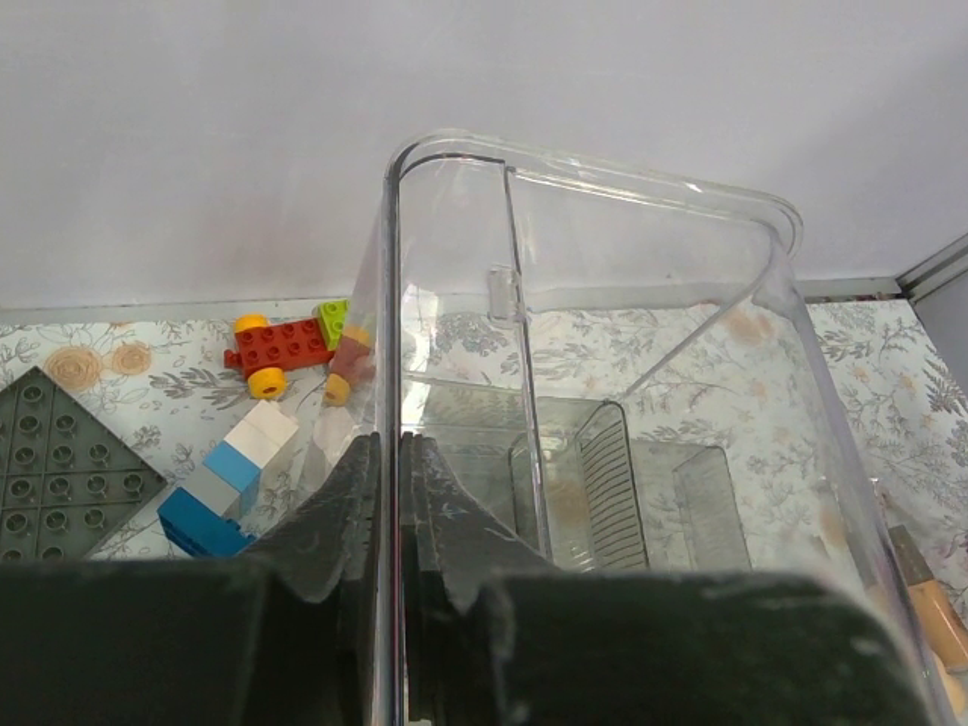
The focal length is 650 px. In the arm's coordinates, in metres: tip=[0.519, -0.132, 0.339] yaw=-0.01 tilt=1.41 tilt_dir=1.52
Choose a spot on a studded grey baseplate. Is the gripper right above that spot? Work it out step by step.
Studded grey baseplate: pixel (29, 483)
Where the gripper would land: (284, 643)
Offset right in the image ≈ -0.175 m
Offset up in the image ≈ 0.089 m
Image right, in the arm's axes = (cos(yaw), sin(yaw)) = (cos(-0.01), sin(-0.01)) = (1.000, -0.010)
Image up, in the arm's axes = (-sin(yaw), cos(yaw)) = (0.010, 1.000)
Move = offset right × image right + offset up × image up = -0.175 × (1.000, -0.010) + 0.089 × (0.010, 1.000) = (-0.174, 0.091) m
Target = tip + move = (0.519, -0.132) + (-0.174, 0.091) = (0.345, -0.041) m
Distance to move = √((-0.174)² + 0.091²) = 0.196 m
Lined up (within 0.02 m)? 0.196 ≥ 0.02, so no
